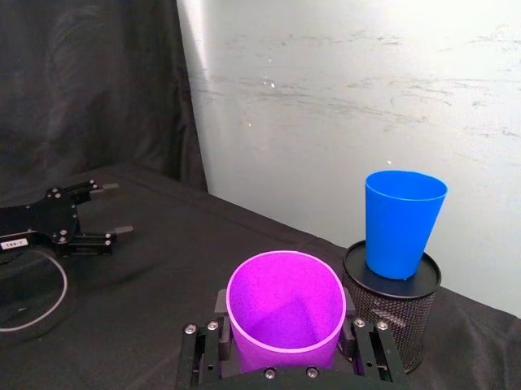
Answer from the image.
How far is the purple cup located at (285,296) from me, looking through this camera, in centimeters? 17
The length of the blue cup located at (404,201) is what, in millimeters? 95
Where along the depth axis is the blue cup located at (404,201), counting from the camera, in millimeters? 239
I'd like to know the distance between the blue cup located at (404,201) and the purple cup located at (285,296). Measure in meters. 0.13
